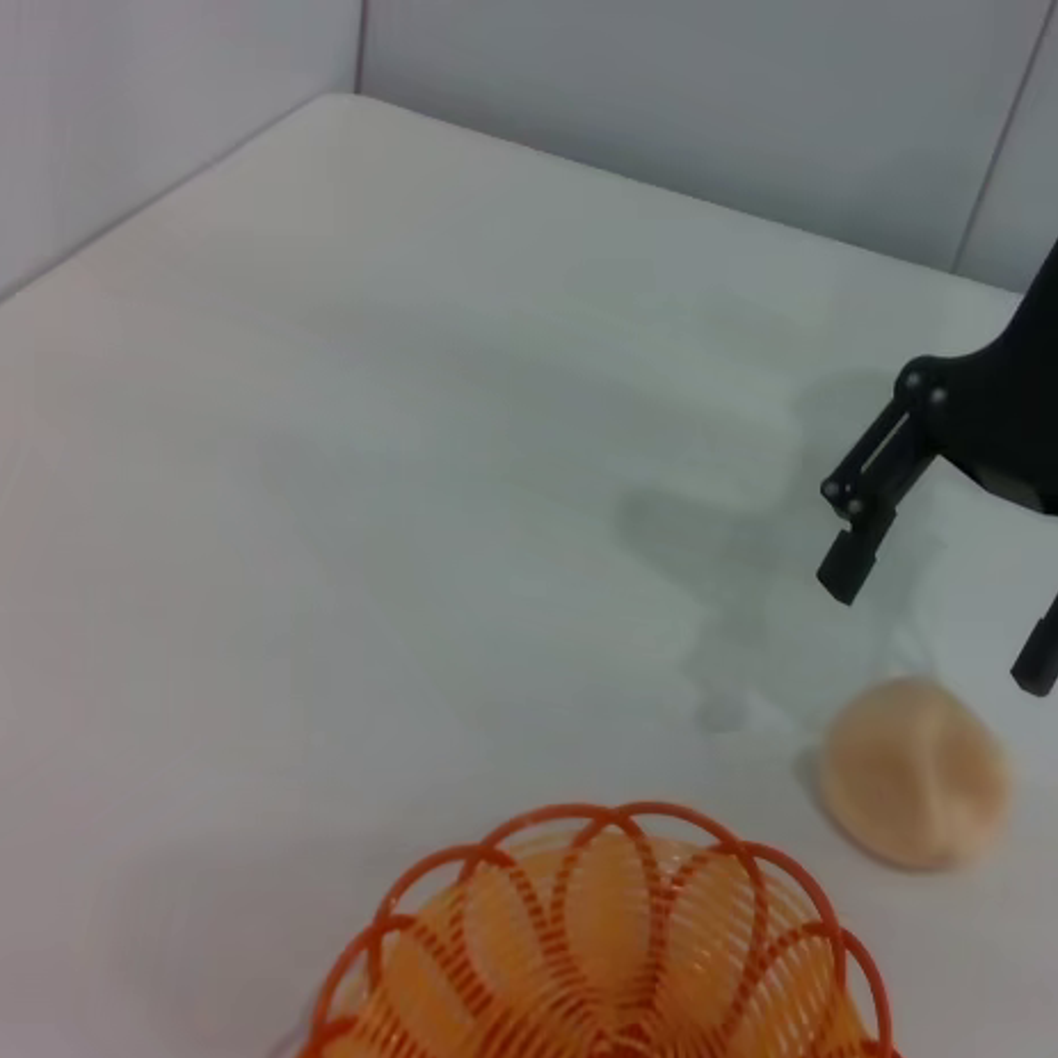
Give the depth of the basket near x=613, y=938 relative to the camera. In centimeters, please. 38.0
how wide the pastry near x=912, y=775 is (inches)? 2.5
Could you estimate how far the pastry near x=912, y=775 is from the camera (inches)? 17.4
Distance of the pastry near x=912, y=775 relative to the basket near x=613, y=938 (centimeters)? 11.8
